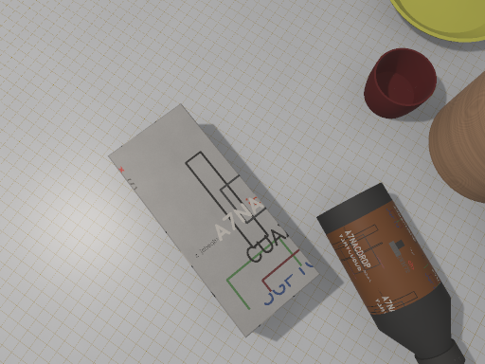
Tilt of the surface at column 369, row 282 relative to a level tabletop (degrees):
53
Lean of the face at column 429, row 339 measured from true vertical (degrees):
56
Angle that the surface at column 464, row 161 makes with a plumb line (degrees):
2
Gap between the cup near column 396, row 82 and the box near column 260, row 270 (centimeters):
13.1
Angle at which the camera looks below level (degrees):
78
